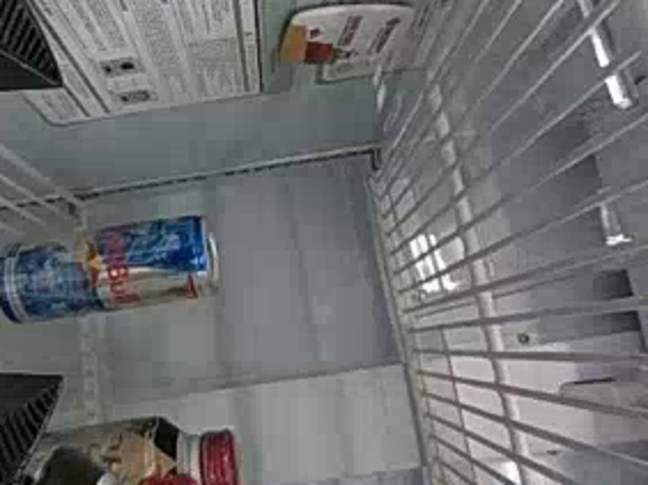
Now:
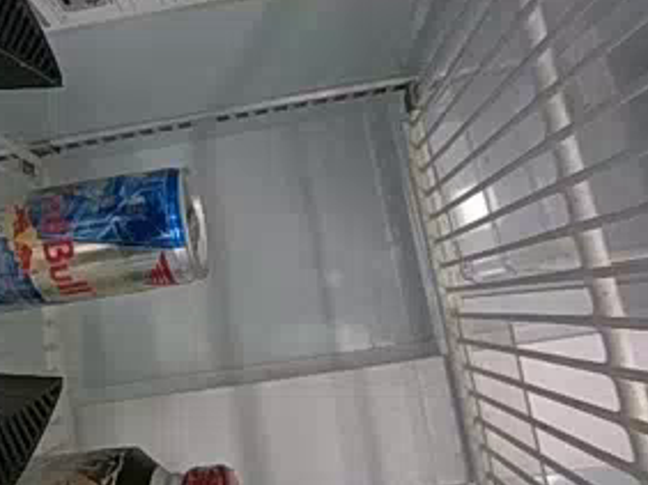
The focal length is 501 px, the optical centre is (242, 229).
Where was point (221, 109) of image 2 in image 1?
[228, 167]
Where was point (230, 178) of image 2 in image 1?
[234, 219]
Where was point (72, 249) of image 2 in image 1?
[127, 271]
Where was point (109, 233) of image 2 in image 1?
[153, 260]
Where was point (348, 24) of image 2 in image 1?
[323, 110]
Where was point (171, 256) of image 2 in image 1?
[195, 277]
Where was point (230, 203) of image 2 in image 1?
[234, 240]
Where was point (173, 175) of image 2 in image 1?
[197, 220]
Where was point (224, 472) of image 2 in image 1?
[230, 435]
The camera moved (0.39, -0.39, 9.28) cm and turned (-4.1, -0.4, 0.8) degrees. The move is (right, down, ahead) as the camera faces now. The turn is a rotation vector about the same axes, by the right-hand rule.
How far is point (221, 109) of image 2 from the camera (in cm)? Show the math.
Same point in image 1: (228, 167)
Lens distortion: small
Corrected for the turn = (228, 167) rotated by (4.1, 0.4, -0.8) degrees = (230, 130)
Disparity in y = 130 − 109 = 21 px
Pixels from centre = 130 − 229 = -99 px
Depth = (focal length × move down − pixels from centre × move ahead) ÷ disparity = (501 × (-0.39) − (-99) × 9.28) ÷ 21 = (-195.39 − (-918.72)) ÷ 21 = 723.33 ÷ 21 = 34.4 cm
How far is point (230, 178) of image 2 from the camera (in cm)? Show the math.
Same point in image 1: (234, 219)
Lens distortion: small
Corrected for the turn = (234, 219) rotated by (4.1, 0.4, -0.8) degrees = (237, 183)
Disparity in x = 237 − 230 = 7 px, too small to triangulate
Depth by eye ≈ 38.3 cm
